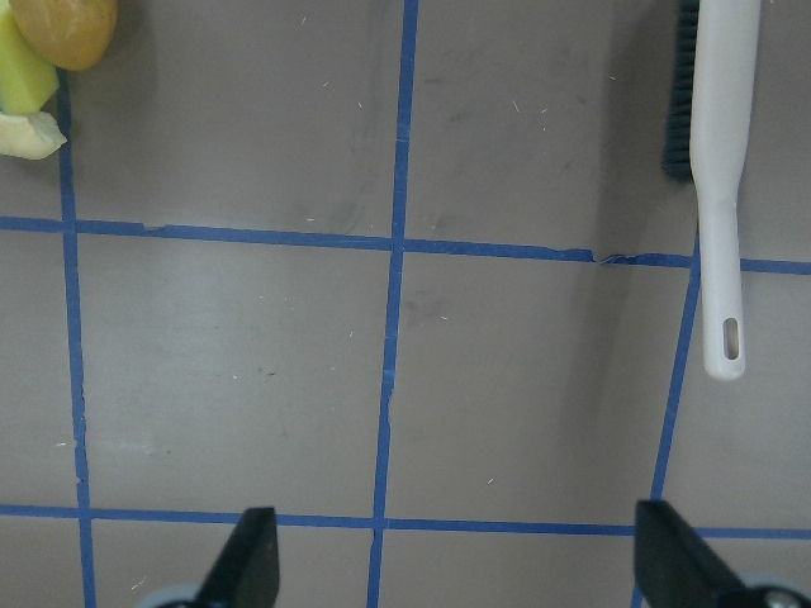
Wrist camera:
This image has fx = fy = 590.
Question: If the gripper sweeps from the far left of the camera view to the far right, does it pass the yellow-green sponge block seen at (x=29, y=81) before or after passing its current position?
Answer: before

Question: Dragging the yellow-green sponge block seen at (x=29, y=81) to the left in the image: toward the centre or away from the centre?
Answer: away from the centre

